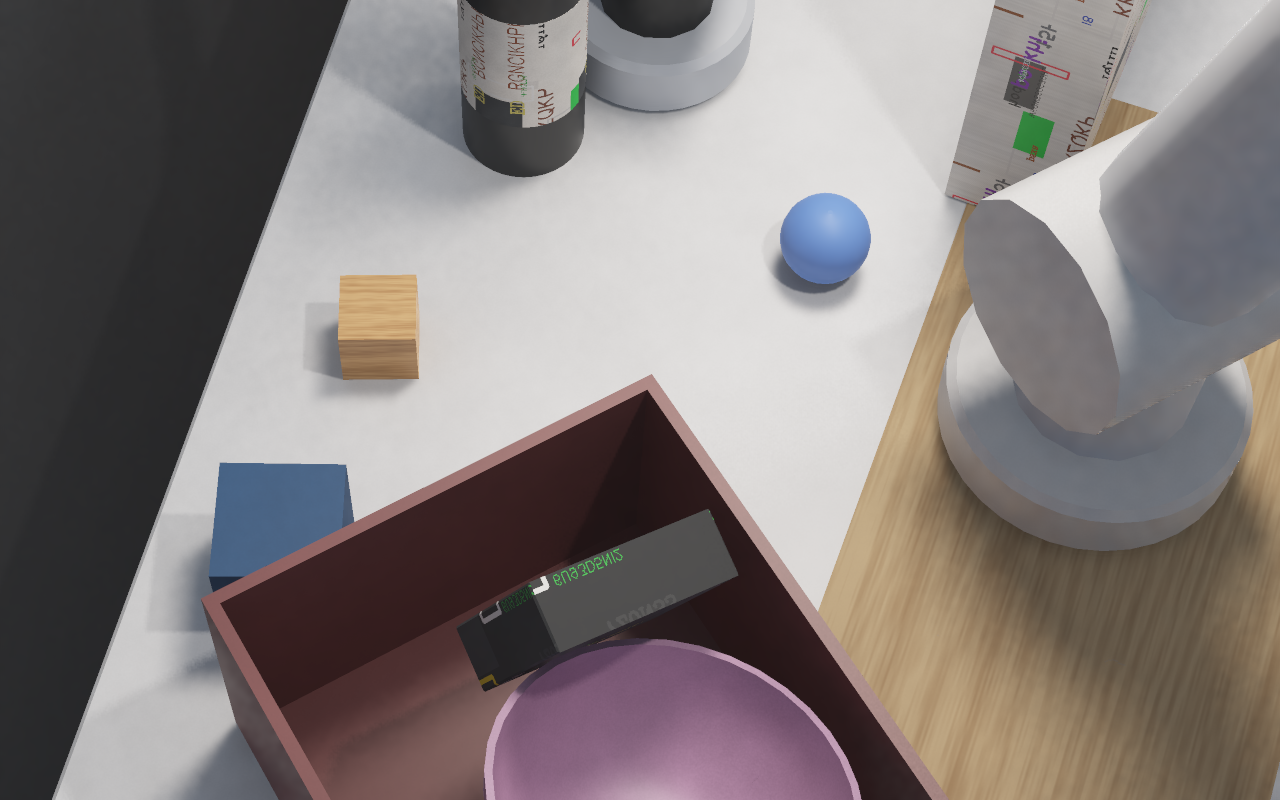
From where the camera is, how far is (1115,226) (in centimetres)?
89.9

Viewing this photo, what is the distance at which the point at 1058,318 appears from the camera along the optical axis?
0.932m

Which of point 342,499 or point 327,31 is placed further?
point 327,31

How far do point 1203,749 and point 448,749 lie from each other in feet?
1.056

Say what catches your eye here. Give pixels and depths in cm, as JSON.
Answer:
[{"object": "block", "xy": [379, 327], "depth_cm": 104.8}, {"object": "box", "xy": [596, 599], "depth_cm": 84.2}]

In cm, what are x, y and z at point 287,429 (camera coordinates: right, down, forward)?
(-16.0, 1.3, 105.9)

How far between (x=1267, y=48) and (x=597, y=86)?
1.473 feet

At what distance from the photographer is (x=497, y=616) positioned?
0.862m

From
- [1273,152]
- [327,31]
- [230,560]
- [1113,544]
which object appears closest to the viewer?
[1273,152]

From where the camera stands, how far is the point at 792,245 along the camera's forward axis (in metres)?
1.085

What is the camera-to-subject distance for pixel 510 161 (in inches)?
44.30

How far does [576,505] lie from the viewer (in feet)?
3.240

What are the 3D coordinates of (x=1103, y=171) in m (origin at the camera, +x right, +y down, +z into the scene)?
(0.185, -0.091, 0.929)

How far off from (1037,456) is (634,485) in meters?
0.179

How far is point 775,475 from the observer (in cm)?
105.7

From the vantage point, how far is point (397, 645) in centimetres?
100.1

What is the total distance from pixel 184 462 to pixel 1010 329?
1.220ft

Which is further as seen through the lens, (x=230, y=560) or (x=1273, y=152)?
(x=230, y=560)
